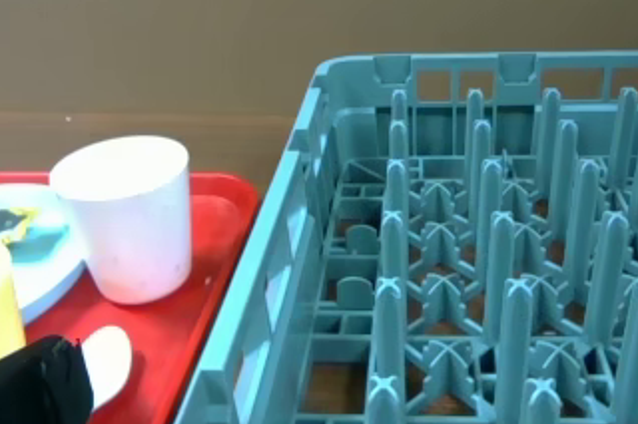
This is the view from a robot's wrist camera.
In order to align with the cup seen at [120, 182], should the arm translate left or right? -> Left.
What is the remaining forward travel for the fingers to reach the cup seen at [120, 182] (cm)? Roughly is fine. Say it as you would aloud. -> Twenty-five centimetres.
